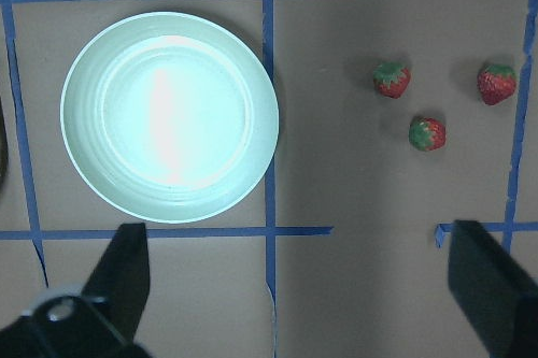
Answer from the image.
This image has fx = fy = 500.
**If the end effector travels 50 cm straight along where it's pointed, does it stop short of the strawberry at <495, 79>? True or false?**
False.

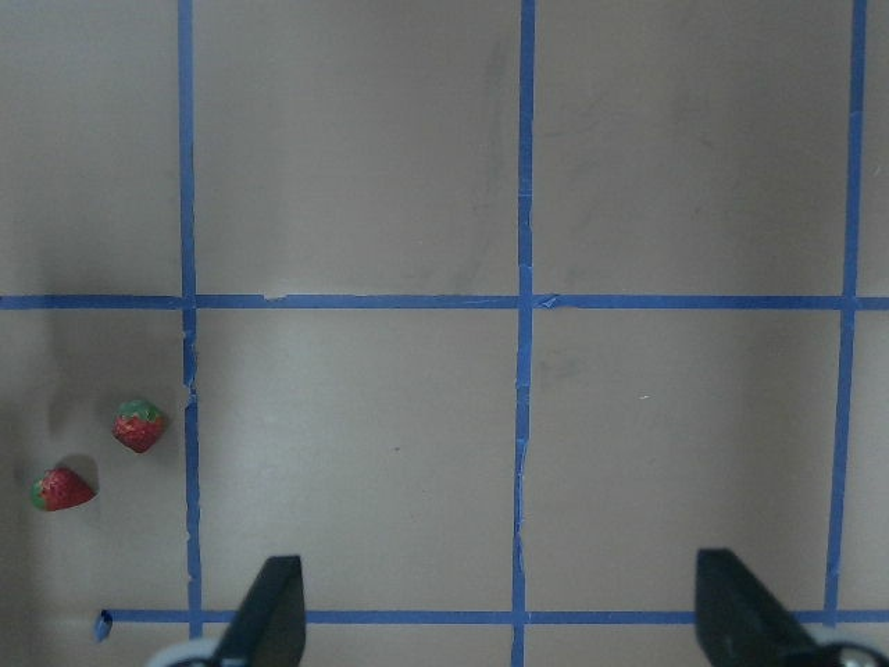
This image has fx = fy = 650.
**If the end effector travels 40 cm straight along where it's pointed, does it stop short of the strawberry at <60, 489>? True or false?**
False.

